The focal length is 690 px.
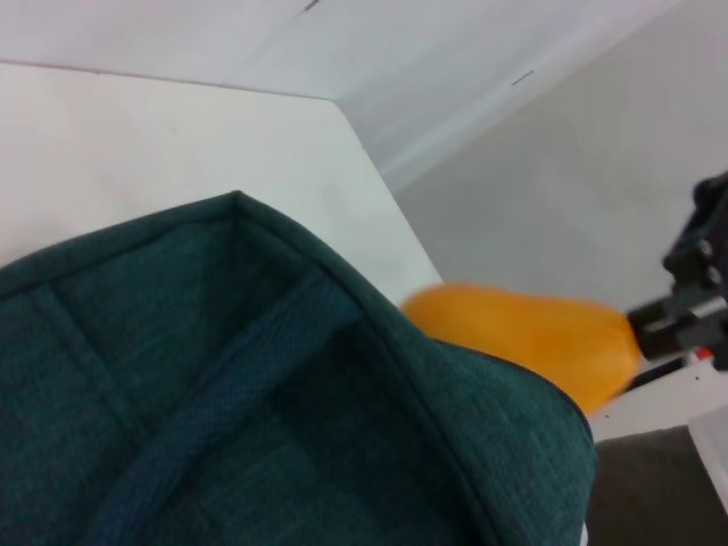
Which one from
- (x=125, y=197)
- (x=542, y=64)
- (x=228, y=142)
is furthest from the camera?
(x=542, y=64)

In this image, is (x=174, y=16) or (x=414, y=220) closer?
(x=174, y=16)

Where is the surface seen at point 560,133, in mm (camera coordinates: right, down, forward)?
(436, -306, 1493)

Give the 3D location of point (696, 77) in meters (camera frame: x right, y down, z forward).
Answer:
(0.676, -0.395, 1.392)

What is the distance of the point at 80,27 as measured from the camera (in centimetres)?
43.2

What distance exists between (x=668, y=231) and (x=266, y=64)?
1130 millimetres

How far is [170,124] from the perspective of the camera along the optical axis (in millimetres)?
530

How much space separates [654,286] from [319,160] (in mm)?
1059

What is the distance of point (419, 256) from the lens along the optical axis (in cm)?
80.5

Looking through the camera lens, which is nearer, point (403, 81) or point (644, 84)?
point (403, 81)

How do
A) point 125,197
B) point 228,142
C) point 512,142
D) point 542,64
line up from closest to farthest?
point 125,197 < point 228,142 < point 542,64 < point 512,142

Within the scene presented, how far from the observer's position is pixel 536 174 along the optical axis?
1.528 meters

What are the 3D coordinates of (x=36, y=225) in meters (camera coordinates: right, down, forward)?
(-0.175, -0.028, 0.383)

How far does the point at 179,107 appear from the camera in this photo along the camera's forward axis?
0.552 m

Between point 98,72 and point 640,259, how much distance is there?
129.2cm

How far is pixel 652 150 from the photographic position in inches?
56.92

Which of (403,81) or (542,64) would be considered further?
(542,64)

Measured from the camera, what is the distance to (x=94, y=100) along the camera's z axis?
0.473m

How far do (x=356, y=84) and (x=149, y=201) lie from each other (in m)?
0.398

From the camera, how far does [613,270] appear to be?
1526mm

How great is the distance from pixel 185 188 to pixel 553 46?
0.814 m

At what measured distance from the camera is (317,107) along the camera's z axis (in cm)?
77.5

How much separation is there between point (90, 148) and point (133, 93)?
0.084 m
